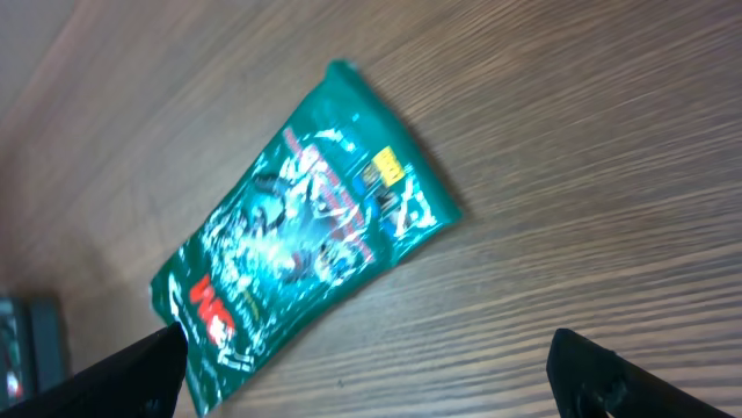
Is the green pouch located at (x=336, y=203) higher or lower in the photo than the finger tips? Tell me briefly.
In the photo, the green pouch located at (x=336, y=203) appears higher than the finger tips.
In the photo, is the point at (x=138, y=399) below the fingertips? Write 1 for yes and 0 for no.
1.
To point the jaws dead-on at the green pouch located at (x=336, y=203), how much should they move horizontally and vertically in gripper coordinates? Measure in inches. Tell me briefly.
Move the gripper 0.8in left and 1.1in down.
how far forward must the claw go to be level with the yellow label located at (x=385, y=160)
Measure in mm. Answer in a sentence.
To be level with the yellow label located at (x=385, y=160), the gripper must still advance 148mm.
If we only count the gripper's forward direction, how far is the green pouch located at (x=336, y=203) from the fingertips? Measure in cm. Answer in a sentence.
The forward distance from the fingertips along the gripper's pointing direction to the green pouch located at (x=336, y=203) is 15.5cm.
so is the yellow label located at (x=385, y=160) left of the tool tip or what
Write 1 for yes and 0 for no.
0
